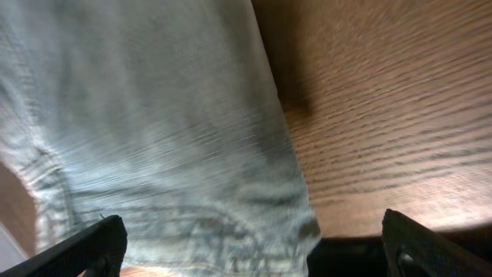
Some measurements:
The sideways and vertical offset from the gripper's axis to the jeans near column 154, row 131 is six centimetres to the left and zero centimetres up.
Counting only the direction the gripper points, the jeans near column 154, row 131 is ahead of the jaw tips by nine centimetres.
